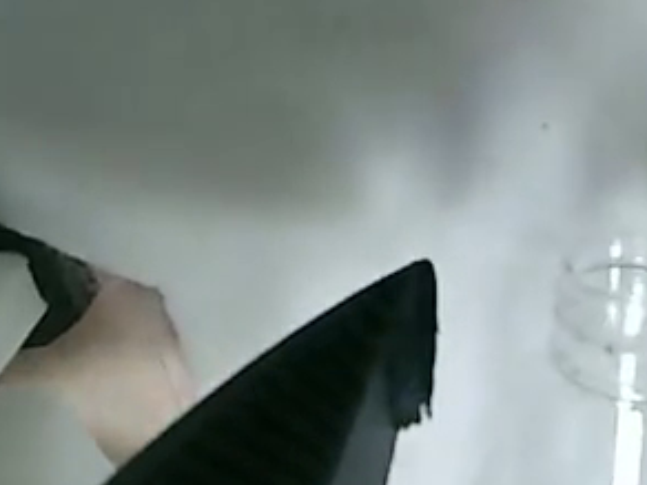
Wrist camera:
1. What distance is point (543,253) from the camera at?
A. 34.3 cm
B. 3.3 cm
C. 15.8 cm
D. 7.2 cm
C
2. Estimate the distance between the camera and point (588,102).
A. 6.8 cm
B. 3.2 cm
C. 14.5 cm
C
3. How far apart, point to point, are point (628,105) and point (588,102)?
0.6 cm
4. Quick check: how far is point (273,193) from point (543,253)?
A. 4.4 cm
B. 2.1 cm
A
5. I want to know how far point (273,193) is from the camera.
A. 9.8 cm
B. 15.9 cm
C. 25.9 cm
D. 42.1 cm
B
6. Point (610,362) or point (628,105), farther from camera?
A. point (610,362)
B. point (628,105)
A
